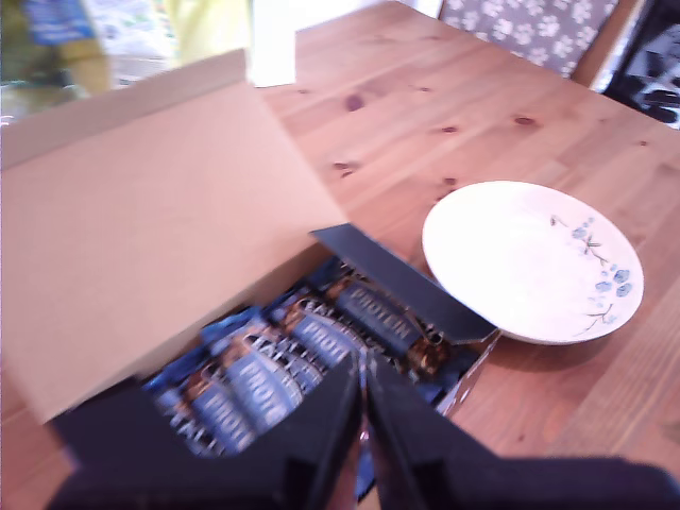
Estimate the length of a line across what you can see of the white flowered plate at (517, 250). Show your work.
True span ≈ 19.1 cm
Edge pixels: (444, 197), (624, 322)
Span in pixels = √((624 - 444)² + (322 - 197)²) = 219 px
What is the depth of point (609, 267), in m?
0.453
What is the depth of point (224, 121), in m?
0.357
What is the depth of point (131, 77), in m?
0.514
